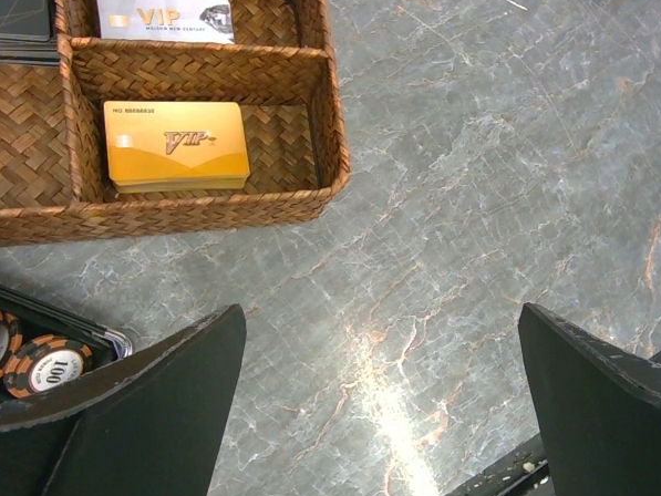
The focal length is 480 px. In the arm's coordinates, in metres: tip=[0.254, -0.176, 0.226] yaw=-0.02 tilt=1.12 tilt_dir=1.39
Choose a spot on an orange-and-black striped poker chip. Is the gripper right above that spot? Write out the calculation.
Orange-and-black striped poker chip: pixel (52, 359)
Spot straight below the gripper: (287, 341)
Gap right in the picture: about -0.137 m
Gap up in the picture: about -0.014 m
Picture right, in the arm's axes = (cos(yaw), sin(yaw)) = (cos(-0.02), sin(-0.02)) = (1.000, -0.020)
Picture up, in the arm's axes = (-sin(yaw), cos(yaw)) = (0.020, 1.000)
Move = gap right * picture right + gap up * picture up = -0.137 * (1.000, -0.020) + (-0.014) * (0.020, 1.000) = (-0.137, -0.011) m
New position = tip + move = (0.254, -0.176) + (-0.137, -0.011) = (0.117, -0.187) m
Length of the move = sqrt((-0.137)^2 + (-0.011)^2) = 0.137 m
Lined up (within 0.02 m)? 0.137 >= 0.02, so no
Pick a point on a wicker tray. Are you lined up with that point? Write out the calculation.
Wicker tray: pixel (9, 184)
Spot straight below the gripper: (287, 341)
Gap right in the picture: about -0.179 m
Gap up in the picture: about 0.094 m
Picture right, in the arm's axes = (cos(yaw), sin(yaw)) = (cos(-0.02), sin(-0.02)) = (1.000, -0.020)
Picture up, in the arm's axes = (-sin(yaw), cos(yaw)) = (0.020, 1.000)
Move = gap right * picture right + gap up * picture up = -0.179 * (1.000, -0.020) + 0.094 * (0.020, 1.000) = (-0.177, 0.098) m
New position = tip + move = (0.254, -0.176) + (-0.177, 0.098) = (0.077, -0.078) m
Length of the move = sqrt((-0.177)^2 + 0.098^2) = 0.202 m
Lined up (within 0.02 m)? 0.202 >= 0.02, so no
